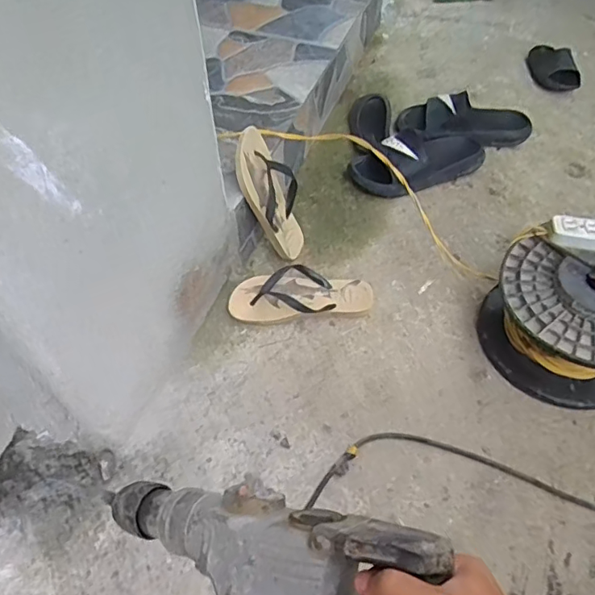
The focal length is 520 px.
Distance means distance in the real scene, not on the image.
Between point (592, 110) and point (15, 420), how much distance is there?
3.952ft

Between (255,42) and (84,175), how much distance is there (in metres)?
0.75

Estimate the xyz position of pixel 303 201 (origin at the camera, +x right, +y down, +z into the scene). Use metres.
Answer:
(0.012, -0.182, 0.995)

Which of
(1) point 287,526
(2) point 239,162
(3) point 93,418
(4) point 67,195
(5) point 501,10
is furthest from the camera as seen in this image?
(5) point 501,10

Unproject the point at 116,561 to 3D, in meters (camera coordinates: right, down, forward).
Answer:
(-0.213, 0.311, 0.615)

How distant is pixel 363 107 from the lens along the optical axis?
1.08 metres

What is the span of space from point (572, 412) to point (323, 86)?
736 mm

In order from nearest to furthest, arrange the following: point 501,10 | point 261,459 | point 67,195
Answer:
point 67,195 → point 261,459 → point 501,10

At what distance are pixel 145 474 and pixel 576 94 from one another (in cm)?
115.9

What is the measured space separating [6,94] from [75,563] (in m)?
0.52

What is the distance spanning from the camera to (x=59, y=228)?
0.46 meters

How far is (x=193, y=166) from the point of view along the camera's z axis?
2.096ft

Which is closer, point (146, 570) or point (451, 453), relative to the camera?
point (146, 570)

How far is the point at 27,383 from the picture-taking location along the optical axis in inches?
21.54

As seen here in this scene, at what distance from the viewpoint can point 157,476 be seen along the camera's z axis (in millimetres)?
675

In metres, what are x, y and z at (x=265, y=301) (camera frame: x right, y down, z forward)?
(-0.050, 0.007, 0.828)

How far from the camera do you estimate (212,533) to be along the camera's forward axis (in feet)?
1.46

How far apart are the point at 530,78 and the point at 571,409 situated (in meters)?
0.82

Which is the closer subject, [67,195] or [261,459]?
[67,195]

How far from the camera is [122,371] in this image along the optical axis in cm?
63.3

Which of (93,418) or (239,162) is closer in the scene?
(93,418)

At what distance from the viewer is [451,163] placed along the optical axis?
100.2cm

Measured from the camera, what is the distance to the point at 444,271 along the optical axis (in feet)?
2.92
